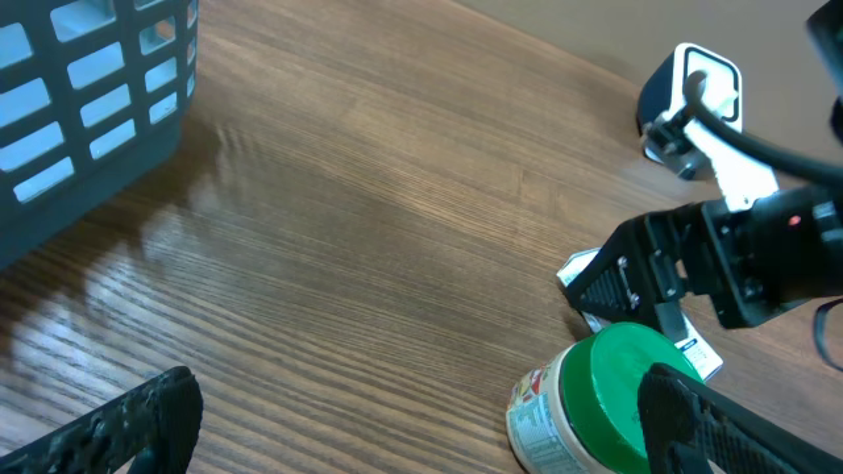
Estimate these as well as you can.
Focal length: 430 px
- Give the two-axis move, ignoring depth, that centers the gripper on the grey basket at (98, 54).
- Left: 5.2 in, up: 2.5 in
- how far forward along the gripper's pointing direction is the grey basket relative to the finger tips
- About 4.7 in
